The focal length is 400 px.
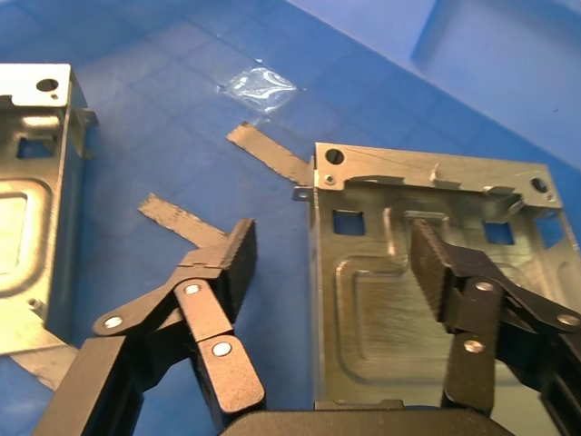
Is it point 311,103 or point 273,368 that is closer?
point 273,368

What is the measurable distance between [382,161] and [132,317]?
0.406 feet

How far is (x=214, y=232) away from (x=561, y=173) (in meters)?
0.212

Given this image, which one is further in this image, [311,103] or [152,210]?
[311,103]

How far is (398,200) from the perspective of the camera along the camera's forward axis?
185 millimetres

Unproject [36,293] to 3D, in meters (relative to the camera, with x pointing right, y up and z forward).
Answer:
(-0.092, -0.028, 0.148)

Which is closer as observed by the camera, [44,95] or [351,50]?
[44,95]

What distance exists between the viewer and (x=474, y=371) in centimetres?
7.8

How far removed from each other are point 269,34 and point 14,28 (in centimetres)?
14.7

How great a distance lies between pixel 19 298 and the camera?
0.149 metres

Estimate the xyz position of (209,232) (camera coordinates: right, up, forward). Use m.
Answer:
(-0.037, -0.007, 0.184)

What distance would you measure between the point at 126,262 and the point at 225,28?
0.171m

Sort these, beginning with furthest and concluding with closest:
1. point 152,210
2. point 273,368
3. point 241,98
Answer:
point 241,98 → point 152,210 → point 273,368

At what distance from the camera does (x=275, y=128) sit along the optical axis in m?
0.223

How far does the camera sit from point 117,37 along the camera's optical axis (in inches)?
9.59

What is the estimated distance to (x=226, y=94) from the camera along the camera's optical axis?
231 millimetres

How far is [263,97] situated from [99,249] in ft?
0.402

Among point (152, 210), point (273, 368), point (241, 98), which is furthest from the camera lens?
point (241, 98)

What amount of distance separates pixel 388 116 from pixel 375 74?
0.039 metres

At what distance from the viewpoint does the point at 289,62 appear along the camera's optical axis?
25.4 centimetres

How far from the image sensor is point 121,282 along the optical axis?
0.546 ft

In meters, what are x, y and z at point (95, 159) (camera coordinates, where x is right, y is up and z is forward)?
(-0.094, 0.028, 0.197)

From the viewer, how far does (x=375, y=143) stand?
22.8 cm
